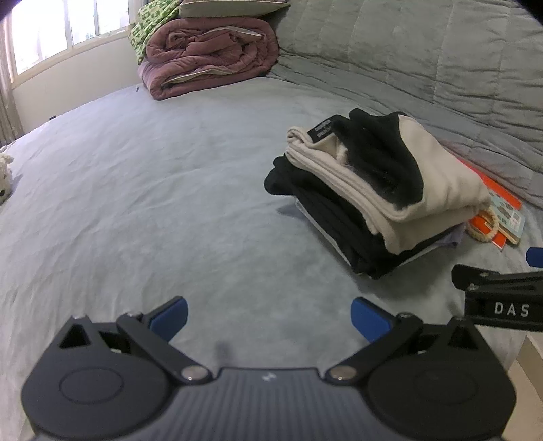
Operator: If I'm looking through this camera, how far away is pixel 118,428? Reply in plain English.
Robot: The camera is separated from pixel 118,428 by 36 mm.
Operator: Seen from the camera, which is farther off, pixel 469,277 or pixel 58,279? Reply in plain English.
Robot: Checking pixel 469,277 against pixel 58,279, the farther from the camera turns out to be pixel 58,279.
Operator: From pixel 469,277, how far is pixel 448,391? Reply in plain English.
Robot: Pixel 469,277 and pixel 448,391 sit about 144 mm from each other.
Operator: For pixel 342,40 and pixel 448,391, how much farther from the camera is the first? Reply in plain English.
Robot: The range offset of pixel 342,40 beyond pixel 448,391 is 522 mm.
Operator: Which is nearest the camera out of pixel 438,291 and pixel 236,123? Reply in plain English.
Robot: Of pixel 438,291 and pixel 236,123, nearest the camera position is pixel 438,291.
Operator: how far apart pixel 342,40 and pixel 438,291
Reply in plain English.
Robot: Pixel 342,40 and pixel 438,291 sit about 740 mm from each other.
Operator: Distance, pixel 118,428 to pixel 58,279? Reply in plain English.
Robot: The Euclidean distance from pixel 118,428 to pixel 58,279 measures 283 mm.
